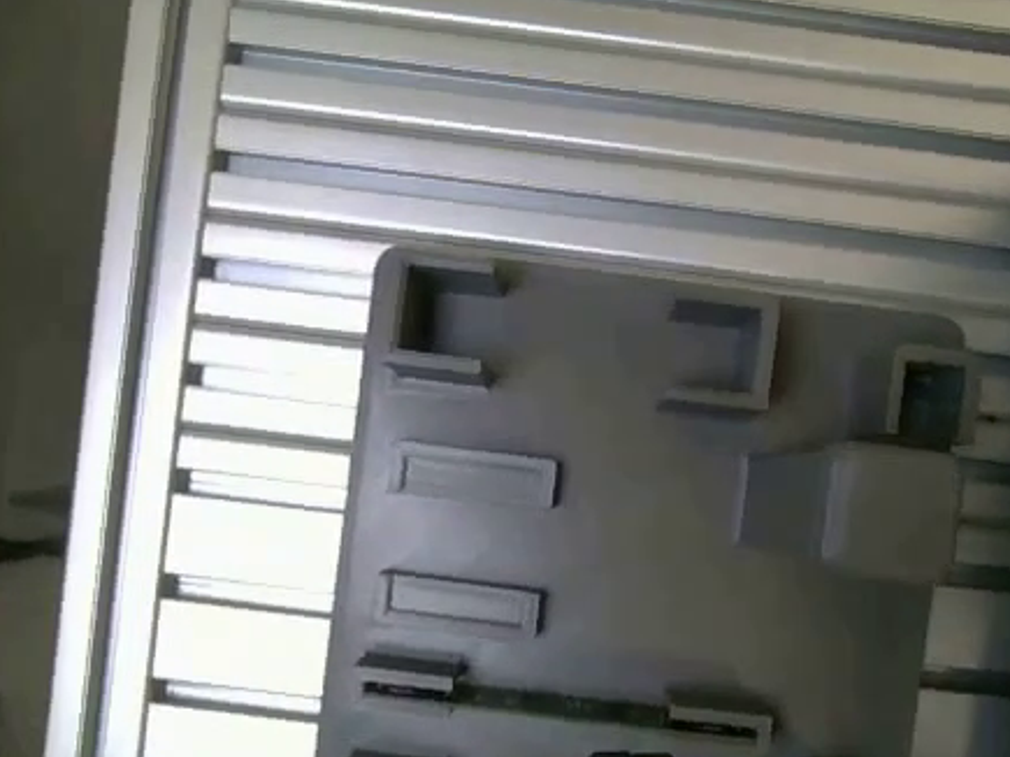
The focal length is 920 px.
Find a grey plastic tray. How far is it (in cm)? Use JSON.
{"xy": [551, 595], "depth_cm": 33.2}
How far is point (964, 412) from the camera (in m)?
0.30
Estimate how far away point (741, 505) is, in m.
0.33
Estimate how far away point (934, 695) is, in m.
0.34
